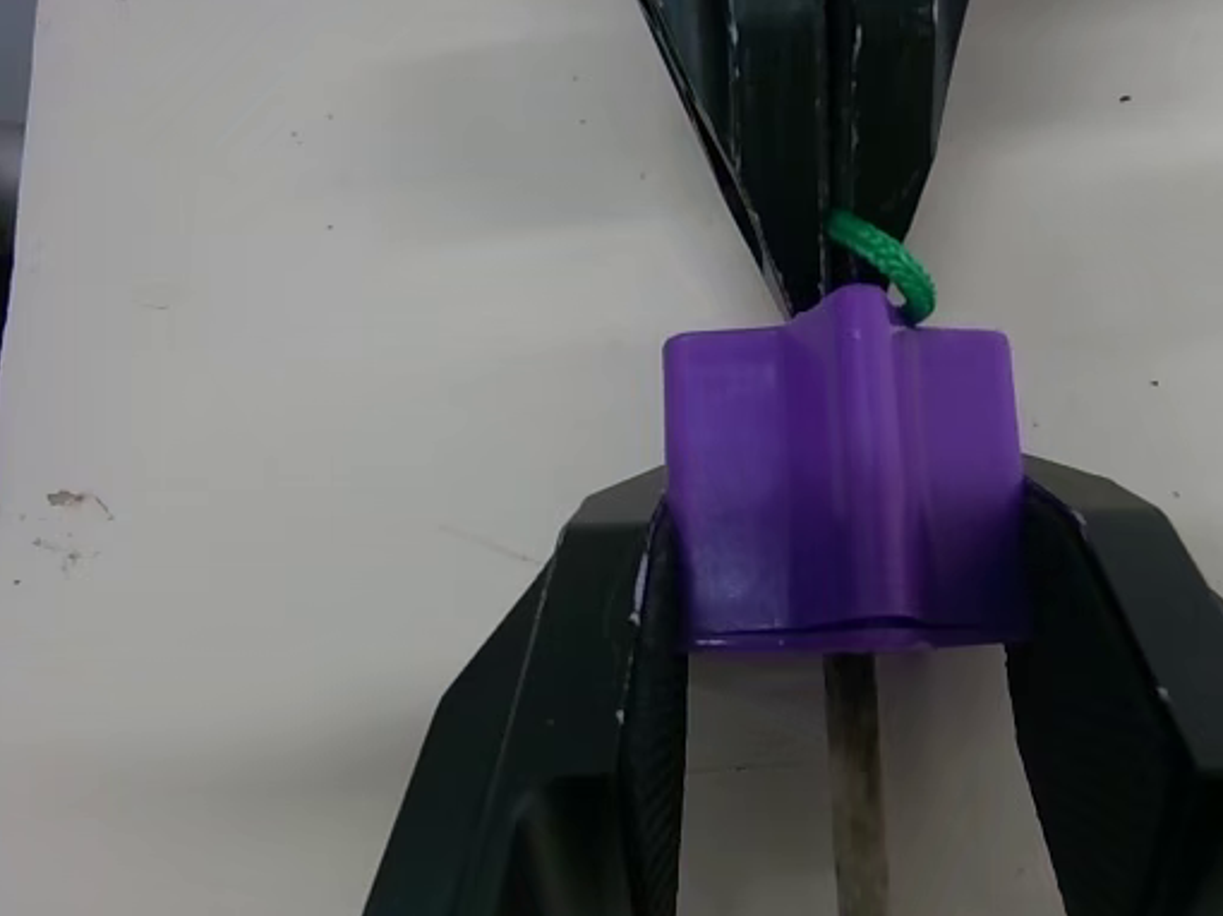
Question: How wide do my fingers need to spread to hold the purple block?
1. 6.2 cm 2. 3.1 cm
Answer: 2.

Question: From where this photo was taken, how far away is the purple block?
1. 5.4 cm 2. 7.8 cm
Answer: 2.

